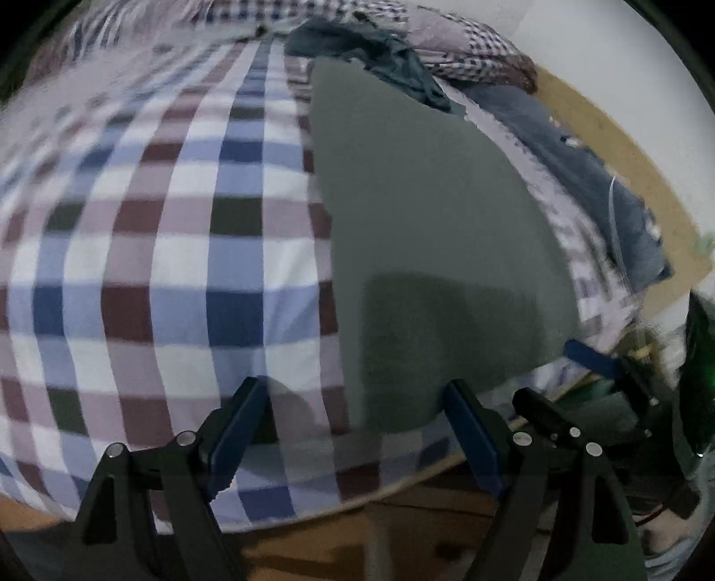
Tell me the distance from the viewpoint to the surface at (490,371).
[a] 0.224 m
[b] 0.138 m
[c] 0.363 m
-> b
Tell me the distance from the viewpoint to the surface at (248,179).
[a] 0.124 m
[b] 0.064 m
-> a
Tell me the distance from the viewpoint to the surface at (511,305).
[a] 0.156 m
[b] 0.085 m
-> a
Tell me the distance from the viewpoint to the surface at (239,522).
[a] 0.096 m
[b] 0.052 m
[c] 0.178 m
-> a
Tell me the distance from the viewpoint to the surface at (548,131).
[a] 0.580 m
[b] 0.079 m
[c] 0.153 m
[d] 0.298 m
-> a
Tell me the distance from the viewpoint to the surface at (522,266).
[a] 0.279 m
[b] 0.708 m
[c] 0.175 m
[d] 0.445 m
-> c
